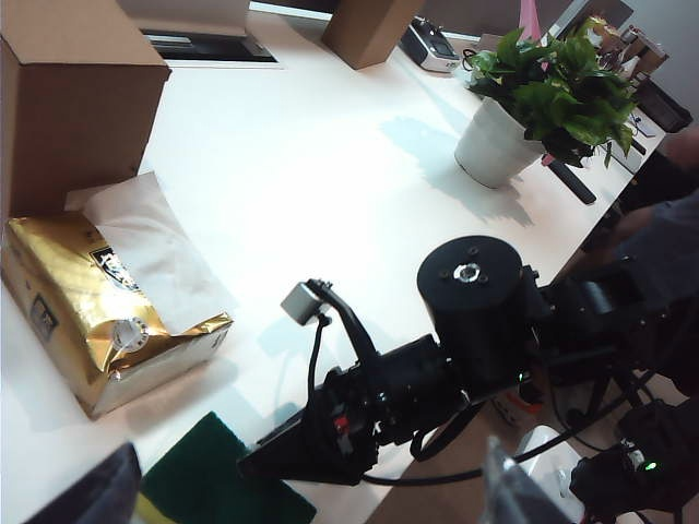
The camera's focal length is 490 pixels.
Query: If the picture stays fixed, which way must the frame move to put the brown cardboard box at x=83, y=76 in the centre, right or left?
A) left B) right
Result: A) left
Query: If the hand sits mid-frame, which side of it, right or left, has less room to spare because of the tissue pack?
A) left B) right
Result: A) left
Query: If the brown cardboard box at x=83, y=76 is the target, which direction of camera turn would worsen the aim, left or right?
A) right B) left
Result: A) right
